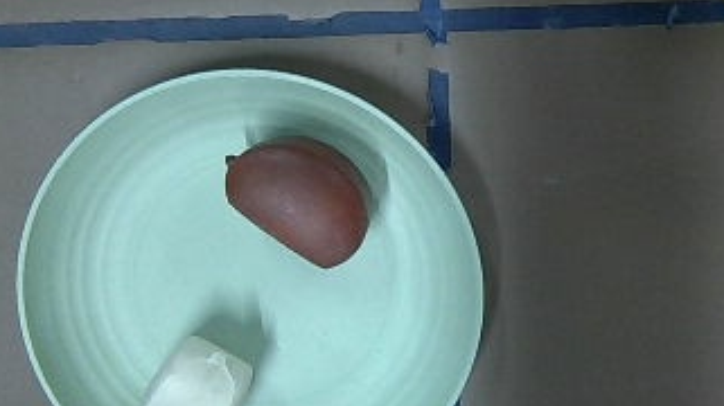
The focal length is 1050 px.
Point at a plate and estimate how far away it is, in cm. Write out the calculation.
Position in the image: (384, 343)
Endpoints: (19, 270), (484, 309)
Span in pixels = sqrt((484 - 19)**2 + (309 - 270)**2) = 467 px
Real span ~ 20.0 cm
Depth = focal length * real span / span in pixels = 1050 * 20.0 / 467 = 45.0 cm
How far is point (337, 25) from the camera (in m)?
0.460
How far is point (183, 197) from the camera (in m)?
0.468
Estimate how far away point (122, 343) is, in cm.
47.7
